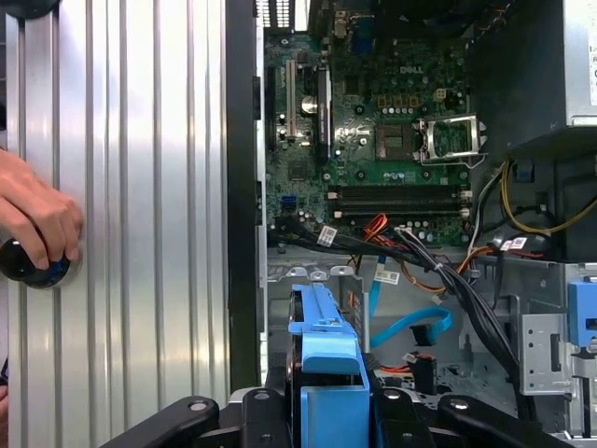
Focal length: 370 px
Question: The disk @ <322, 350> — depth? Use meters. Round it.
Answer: ~0.11 meters

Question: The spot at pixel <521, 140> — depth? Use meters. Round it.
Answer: ~0.34 meters

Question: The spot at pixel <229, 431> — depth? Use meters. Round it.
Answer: ~0.10 meters

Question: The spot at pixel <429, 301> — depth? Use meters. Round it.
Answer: ~0.43 meters

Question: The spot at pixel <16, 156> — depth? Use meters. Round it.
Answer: ~0.41 meters

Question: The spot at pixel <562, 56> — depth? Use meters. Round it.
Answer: ~0.29 meters

